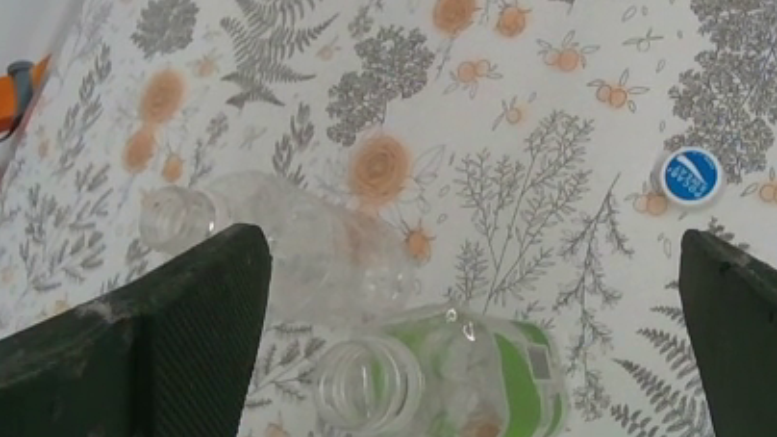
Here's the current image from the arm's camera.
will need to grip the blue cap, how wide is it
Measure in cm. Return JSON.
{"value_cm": 2.8}
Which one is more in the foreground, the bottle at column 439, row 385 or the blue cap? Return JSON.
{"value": "bottle"}
